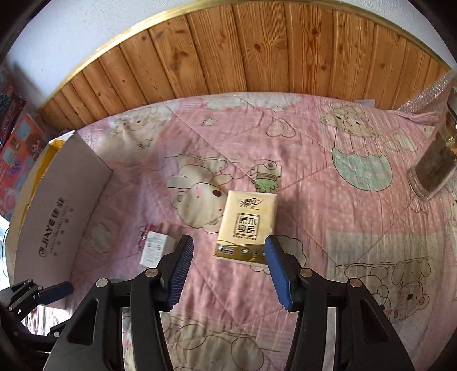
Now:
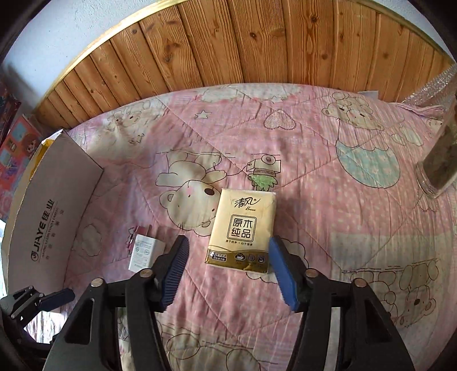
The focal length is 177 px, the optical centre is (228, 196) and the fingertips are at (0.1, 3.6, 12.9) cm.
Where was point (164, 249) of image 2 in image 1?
[175, 246]
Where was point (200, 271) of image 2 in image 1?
[208, 265]
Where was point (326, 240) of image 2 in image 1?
[321, 237]
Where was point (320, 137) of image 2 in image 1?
[318, 145]
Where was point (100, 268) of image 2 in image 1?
[109, 264]
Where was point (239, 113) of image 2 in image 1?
[243, 121]
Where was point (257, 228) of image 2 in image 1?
[260, 225]
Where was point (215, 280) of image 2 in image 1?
[222, 273]
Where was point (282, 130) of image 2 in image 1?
[282, 138]
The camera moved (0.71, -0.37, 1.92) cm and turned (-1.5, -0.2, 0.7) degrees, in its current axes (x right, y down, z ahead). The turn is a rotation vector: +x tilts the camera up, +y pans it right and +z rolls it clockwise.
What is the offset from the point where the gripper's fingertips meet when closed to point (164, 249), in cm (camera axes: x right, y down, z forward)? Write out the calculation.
Same point in image 1: (175, 246)
Lens distortion: too large to triangulate
Depth ≈ 16.9 cm
Right of the camera ≈ -6.6 cm
Down from the camera ≈ 5.5 cm
From the fingertips = (right, down, depth) − fingertips = (-6.6, 5.5, 16.9) − (0.1, 3.6, 12.9) = (-6.7, 1.9, 4.0) cm
Is that point where the fingertips would close? no
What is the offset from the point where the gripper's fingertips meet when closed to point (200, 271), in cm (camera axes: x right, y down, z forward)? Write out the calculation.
Same point in image 1: (208, 265)
Lens distortion: too large to triangulate
Depth ≈ 15.2 cm
Right of the camera ≈ -2.5 cm
Down from the camera ≈ 7.0 cm
From the fingertips = (right, down, depth) − fingertips = (-2.5, 7.0, 15.2) − (0.1, 3.6, 12.9) = (-2.6, 3.4, 2.3) cm
Is that point where the fingertips would close? no
